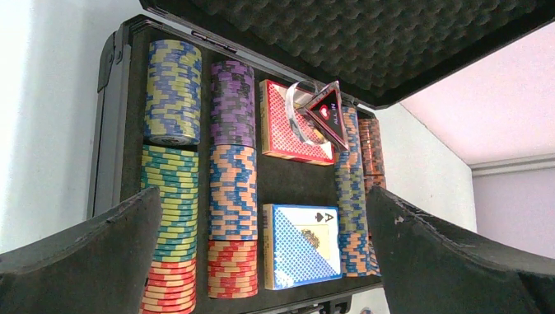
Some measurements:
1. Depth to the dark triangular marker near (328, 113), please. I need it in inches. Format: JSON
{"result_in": 13.2}
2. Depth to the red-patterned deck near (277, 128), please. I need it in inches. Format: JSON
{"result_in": 11.9}
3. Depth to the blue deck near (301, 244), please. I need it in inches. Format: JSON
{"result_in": 11.7}
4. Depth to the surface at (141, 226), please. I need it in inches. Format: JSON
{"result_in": 4.9}
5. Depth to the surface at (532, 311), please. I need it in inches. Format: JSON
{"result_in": 2.3}
